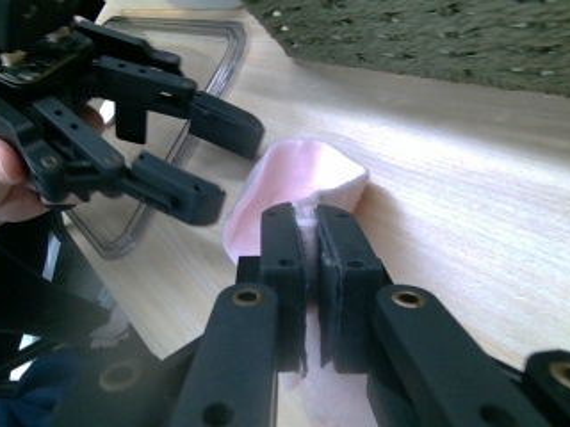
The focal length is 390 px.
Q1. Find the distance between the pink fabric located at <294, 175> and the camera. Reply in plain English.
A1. In this image, the depth of the pink fabric located at <294, 175> is roughly 175 millimetres.

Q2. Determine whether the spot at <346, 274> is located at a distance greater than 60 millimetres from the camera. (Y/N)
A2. Y

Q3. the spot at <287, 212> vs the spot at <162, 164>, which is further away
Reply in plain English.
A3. Given the spot at <287, 212> and the spot at <162, 164>, the farther one from the lens is the spot at <162, 164>.

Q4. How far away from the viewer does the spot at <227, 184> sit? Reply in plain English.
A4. From the viewpoint of this photo, the spot at <227, 184> is 239 millimetres away.

